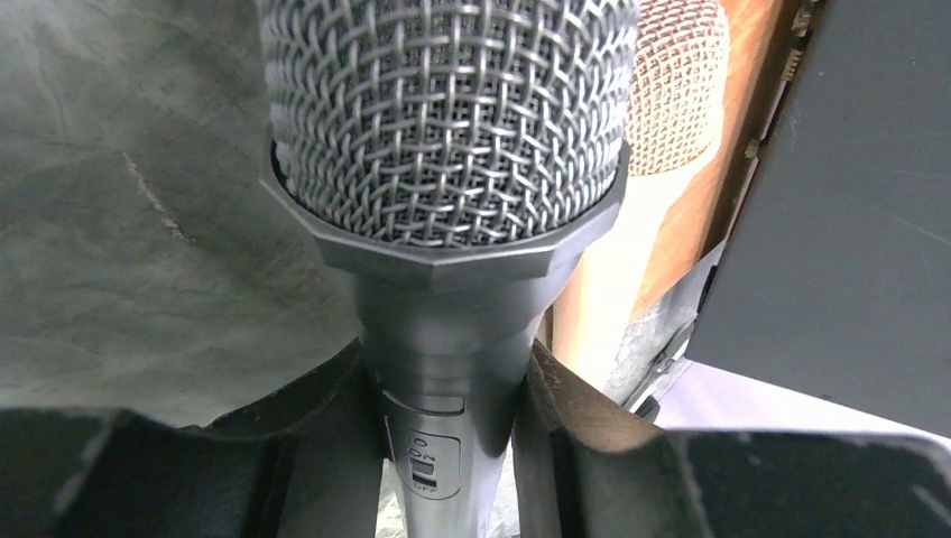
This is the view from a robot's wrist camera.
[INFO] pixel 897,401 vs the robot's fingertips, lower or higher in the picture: Lower.
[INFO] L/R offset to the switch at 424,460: Left: 0.2 in.
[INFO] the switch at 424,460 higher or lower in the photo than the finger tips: Lower.
